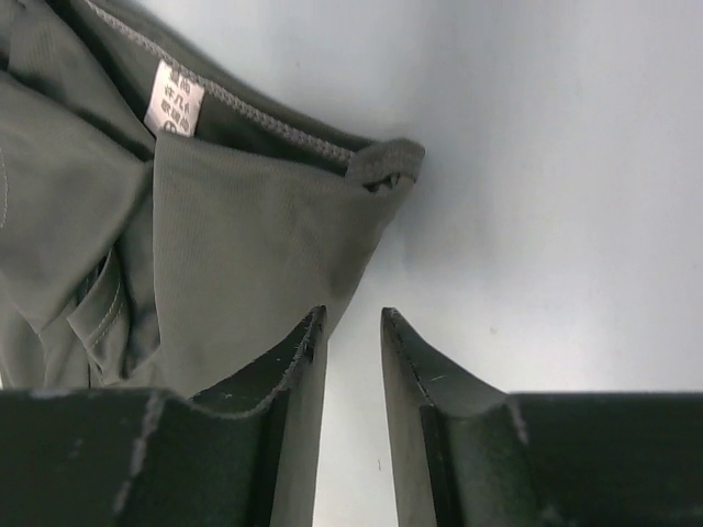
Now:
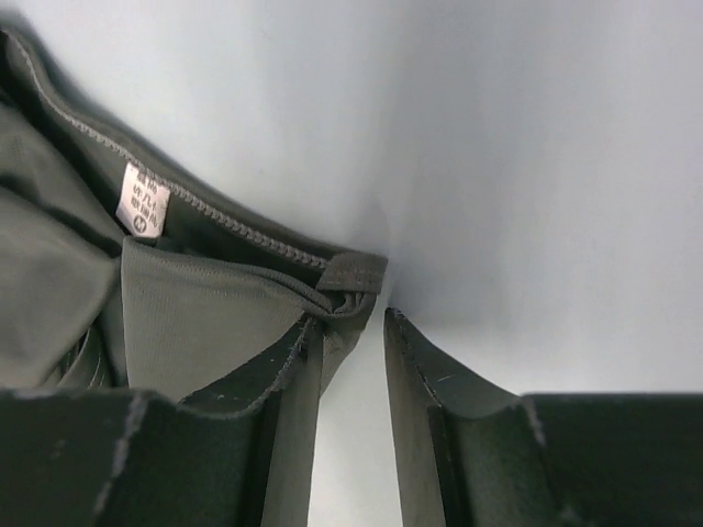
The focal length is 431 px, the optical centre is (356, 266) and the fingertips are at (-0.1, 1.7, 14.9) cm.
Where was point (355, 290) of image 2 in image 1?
[390, 173]
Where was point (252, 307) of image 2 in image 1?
[282, 201]
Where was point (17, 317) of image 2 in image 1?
[37, 239]
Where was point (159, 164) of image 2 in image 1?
[194, 60]
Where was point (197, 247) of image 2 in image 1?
[229, 144]
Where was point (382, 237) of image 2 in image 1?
[417, 126]
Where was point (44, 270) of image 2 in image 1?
[69, 181]
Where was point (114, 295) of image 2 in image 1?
[141, 208]
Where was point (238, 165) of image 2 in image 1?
[275, 58]
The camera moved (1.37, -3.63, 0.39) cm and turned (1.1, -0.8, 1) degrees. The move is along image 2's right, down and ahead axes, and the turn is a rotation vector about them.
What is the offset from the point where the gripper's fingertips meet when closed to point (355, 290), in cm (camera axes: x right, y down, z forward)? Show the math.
Match in image 1: (390, 173)
Lens distortion: small
With the camera's turn undone = (390, 173) rotated by (-1.1, 0.8, -1) degrees = (394, 181)
Shift in y = 181 - 290 = -109 px
Pixels from centre = 181 - 266 = -85 px
Depth = (focal length · move down - pixels from centre · move ahead) / shift = (431 · (-3.63) - (-85) · 0.39) / (-109) = (-1564.53 - (-33.15)) / (-109) = -1531.38 / (-109) = 14.0 cm
Right of the camera = (x - centre x) · depth / focal length = (355 - 356) · 14.0 / 431 = 0.0 cm
Down from the camera = (y - centre y) · depth / focal length = (290 - 266) · 14.0 / 431 = 0.8 cm
Offset = (right, down, depth) - fingertips = (0.0, 0.8, 14.0) - (-0.1, 1.7, 14.9) = (0.1, -0.9, -0.9) cm
Would the fingertips close on that exact spot? maybe
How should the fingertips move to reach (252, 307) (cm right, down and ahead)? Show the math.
Match in image 1: (282, 201)
Lens distortion: small
With the camera's turn undone = (282, 201) rotated by (-1.1, 0.8, -1) degrees = (287, 211)
Shift in y = 211 - 307 = -96 px
Pixels from centre = 211 - 266 = -55 px
Depth = (focal length · move down - pixels from centre · move ahead) / shift = (431 · (-3.63) - (-55) · 0.39) / (-96) = (-1564.53 - (-21.45)) / (-96) = -1543.08 / (-96) = 16.1 cm
Right of the camera = (x - centre x) · depth / focal length = (252 - 356) · 16.1 / 431 = -3.9 cm
Down from the camera = (y - centre y) · depth / focal length = (307 - 266) · 16.1 / 431 = 1.5 cm
Offset = (right, down, depth) - fingertips = (-3.9, 1.5, 16.1) - (-0.1, 1.7, 14.9) = (-3.8, -0.2, 1.2) cm
Would the fingertips close on that exact spot? maybe
